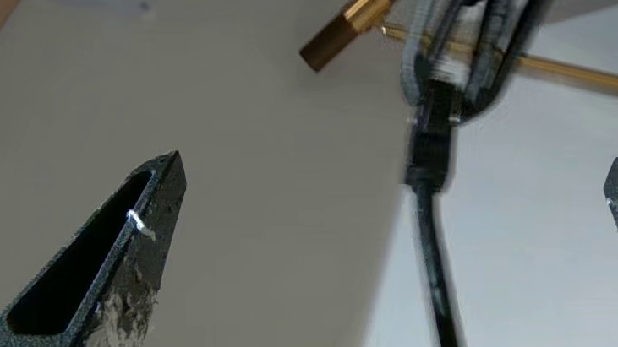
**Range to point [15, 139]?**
It's 57.3 cm away.

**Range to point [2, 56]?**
It's 61.6 cm away.

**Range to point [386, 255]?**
It's 53.1 cm away.

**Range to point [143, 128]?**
It's 58.6 cm away.

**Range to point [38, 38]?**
It's 62.8 cm away.

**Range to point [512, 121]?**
It's 59.5 cm away.

